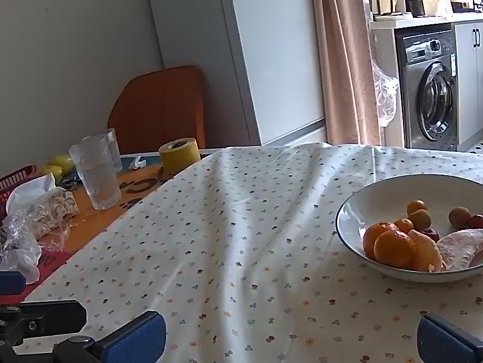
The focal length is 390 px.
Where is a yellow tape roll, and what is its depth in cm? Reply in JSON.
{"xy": [179, 154], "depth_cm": 75.4}
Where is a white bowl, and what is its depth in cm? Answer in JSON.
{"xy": [382, 202], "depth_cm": 48.3}
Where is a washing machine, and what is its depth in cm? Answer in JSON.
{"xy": [425, 54], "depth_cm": 179.7}
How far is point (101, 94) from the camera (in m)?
1.369
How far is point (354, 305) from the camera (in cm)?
36.9
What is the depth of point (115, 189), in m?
0.684
